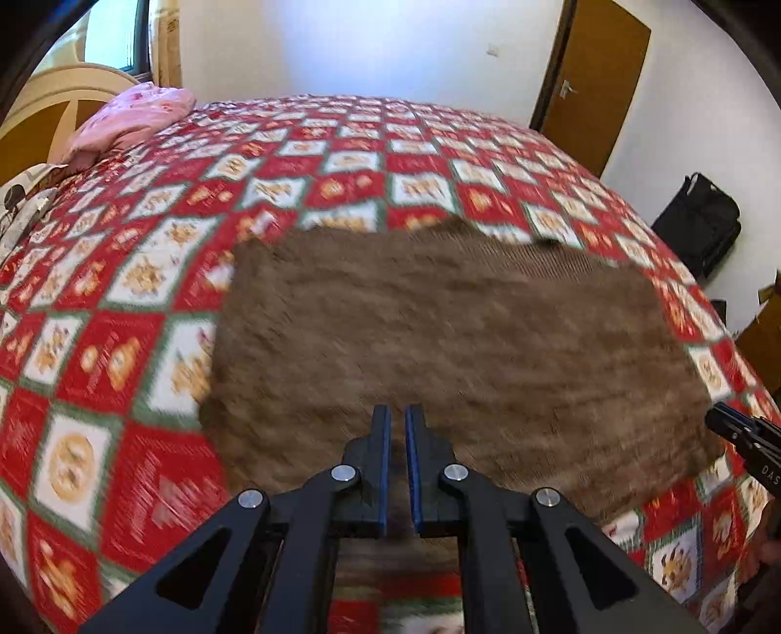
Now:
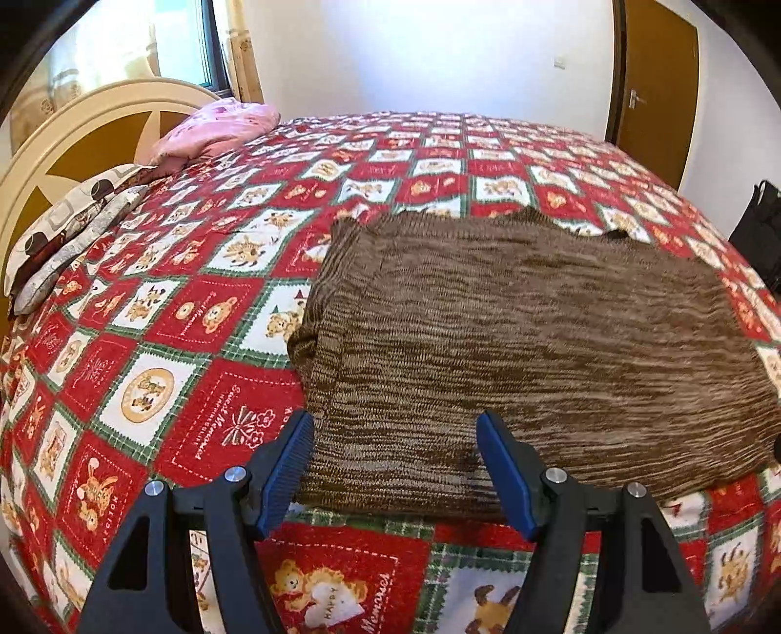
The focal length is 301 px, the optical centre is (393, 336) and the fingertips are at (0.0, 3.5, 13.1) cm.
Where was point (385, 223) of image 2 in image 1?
[293, 242]
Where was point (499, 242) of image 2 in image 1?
[420, 264]
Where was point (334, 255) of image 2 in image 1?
[235, 288]
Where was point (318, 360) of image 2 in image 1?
[230, 430]
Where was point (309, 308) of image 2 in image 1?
[212, 363]
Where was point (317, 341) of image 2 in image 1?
[224, 405]
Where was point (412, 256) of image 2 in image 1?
[323, 287]
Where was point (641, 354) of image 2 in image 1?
[573, 385]
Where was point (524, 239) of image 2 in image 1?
[448, 260]
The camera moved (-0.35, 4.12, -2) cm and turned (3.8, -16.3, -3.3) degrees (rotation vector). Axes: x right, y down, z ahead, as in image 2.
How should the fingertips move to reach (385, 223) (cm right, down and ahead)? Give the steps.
Same point in image 1: (293, 242)
Lens distortion: small
Without the rotation = (293, 242) rotated by (-3.8, 16.3, 3.3) degrees = (388, 265)
Shift in y = 265 - 223 = 42 px
Pixels from centre = 265 - 336 = -71 px
Depth = (focal length × move down - pixels from centre × move ahead) / shift = (301 × 4.12 - (-71) × (-2)) / 42 = (1240.12 - 142) / 42 = 1098.12 / 42 = 26.1 cm
Right of the camera ≈ -0.8 cm
Down from the camera ≈ -10.3 cm
From the fingertips = (right, down, depth) - fingertips = (-0.8, -10.3, 26.1) - (0.0, 3.5, 13.1) = (-0.8, -13.8, 13.0) cm
Between the fingers? no
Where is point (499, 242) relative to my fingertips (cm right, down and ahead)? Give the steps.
Same point in image 1: (420, 264)
Lens distortion: too large to triangulate
Estimated depth ≈ 23.8 cm
Right of the camera ≈ 9.0 cm
Down from the camera ≈ -8.1 cm
From the fingertips = (right, down, depth) - fingertips = (9.0, -8.1, 23.8) - (0.0, 3.5, 13.1) = (9.0, -11.6, 10.7) cm
Between the fingers? no
